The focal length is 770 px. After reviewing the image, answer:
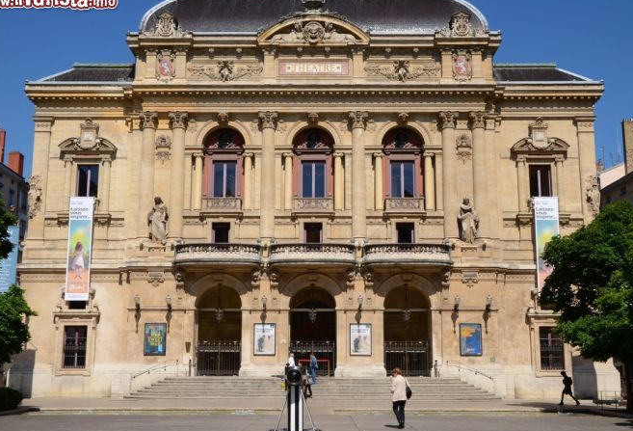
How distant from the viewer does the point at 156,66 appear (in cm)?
5162

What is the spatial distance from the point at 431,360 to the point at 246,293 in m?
12.3

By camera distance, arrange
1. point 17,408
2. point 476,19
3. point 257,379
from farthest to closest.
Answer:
point 476,19
point 257,379
point 17,408

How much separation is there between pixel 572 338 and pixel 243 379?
18920mm

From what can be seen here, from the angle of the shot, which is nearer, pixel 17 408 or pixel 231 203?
pixel 17 408

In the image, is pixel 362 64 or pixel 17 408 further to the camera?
pixel 362 64

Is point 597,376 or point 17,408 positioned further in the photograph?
point 597,376

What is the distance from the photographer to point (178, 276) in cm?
4834

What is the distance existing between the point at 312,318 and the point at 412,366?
7258 mm

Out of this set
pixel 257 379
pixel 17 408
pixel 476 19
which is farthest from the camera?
pixel 476 19

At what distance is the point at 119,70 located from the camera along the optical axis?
55224 mm

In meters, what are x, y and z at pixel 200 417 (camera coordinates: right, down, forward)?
(-4.65, 8.13, 31.13)

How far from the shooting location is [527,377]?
48.3 metres

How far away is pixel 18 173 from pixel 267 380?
148 feet

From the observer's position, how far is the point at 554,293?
128 ft

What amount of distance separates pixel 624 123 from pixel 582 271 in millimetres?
39595

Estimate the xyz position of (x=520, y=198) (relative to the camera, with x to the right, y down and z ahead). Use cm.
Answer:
(1358, -115, 5134)

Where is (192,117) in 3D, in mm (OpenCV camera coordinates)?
(-8295, -6560, 51594)

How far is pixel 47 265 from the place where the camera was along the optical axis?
50.2 meters

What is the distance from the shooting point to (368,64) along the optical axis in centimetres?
5187

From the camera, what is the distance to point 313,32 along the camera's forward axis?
51558mm

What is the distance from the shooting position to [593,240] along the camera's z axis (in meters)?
36.9

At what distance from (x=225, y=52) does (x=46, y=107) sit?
1283cm
